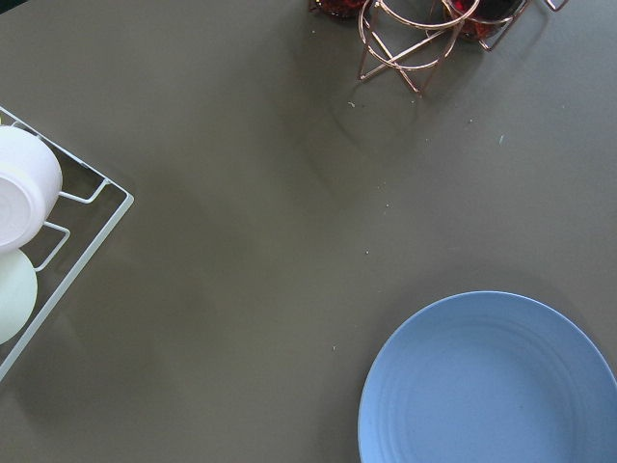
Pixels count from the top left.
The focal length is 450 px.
distance camera to the plate at (x=492, y=387) - 395 mm
pixel (x=366, y=247) observed depth - 411 mm
measured depth of pixel (x=191, y=195) - 412 mm
shallower of pixel (x=205, y=431) and pixel (x=150, y=58) - pixel (x=205, y=431)
lens-to-pixel (x=464, y=125) distance - 436 mm
depth to pixel (x=78, y=345) - 385 mm
pixel (x=470, y=329) depth value - 397 mm
